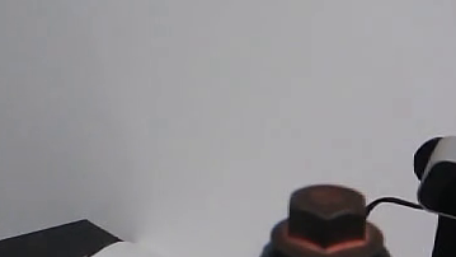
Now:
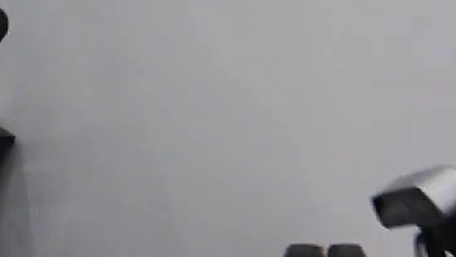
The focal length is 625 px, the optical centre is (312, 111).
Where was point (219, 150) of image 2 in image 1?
out of view
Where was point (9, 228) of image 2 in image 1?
out of view
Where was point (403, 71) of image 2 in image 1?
out of view
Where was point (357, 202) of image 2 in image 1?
[153, 107]
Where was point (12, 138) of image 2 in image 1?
out of view
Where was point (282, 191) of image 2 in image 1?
[66, 89]
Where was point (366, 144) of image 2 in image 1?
[168, 42]
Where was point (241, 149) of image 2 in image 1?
[17, 36]
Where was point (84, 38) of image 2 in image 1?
out of view
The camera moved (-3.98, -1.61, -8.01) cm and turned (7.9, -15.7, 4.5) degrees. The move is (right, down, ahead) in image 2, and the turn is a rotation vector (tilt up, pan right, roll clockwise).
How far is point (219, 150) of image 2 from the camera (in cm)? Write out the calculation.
Same point in image 1: out of view, so can't triangulate
Estimated depth ≈ 104.4 cm
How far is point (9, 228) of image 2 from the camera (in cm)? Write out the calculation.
Same point in image 1: out of view, so can't triangulate
Estimated depth ≈ 134.2 cm
